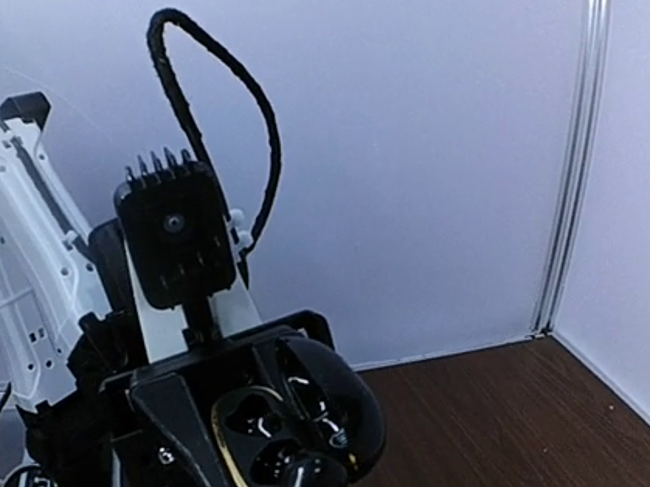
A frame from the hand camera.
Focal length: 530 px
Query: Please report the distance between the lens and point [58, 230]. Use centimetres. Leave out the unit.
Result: 34.4
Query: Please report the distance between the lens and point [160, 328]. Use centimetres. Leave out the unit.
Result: 20.7
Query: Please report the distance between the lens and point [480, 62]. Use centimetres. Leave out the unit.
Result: 69.4
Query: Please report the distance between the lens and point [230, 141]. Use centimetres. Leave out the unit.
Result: 63.3
